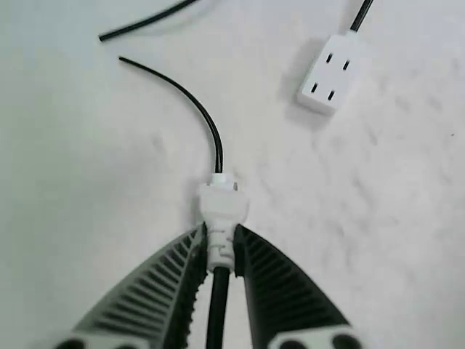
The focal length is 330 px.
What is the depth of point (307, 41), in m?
0.235
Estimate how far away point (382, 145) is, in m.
0.228
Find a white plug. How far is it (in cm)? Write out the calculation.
Position in the image: (335, 72)
Opposite edges: (311, 109), (357, 36)
Apparent span = sqrt((357 - 311)**2 + (109 - 36)**2) = 86 px
Actual span ~ 5.9 cm
Depth = focal length * actual span / apparent span = 330 * 5.9 / 86 = 22.6 cm
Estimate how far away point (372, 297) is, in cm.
23.1
